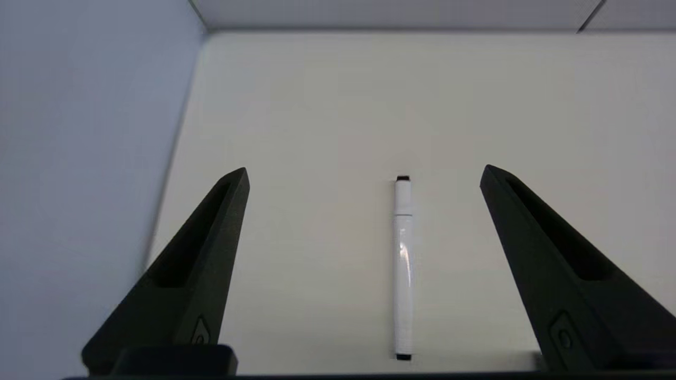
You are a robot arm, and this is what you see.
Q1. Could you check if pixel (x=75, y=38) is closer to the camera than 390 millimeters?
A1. Yep.

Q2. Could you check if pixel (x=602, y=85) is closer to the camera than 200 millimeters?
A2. Nope.

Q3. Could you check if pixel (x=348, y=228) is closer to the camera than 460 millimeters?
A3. Yep.

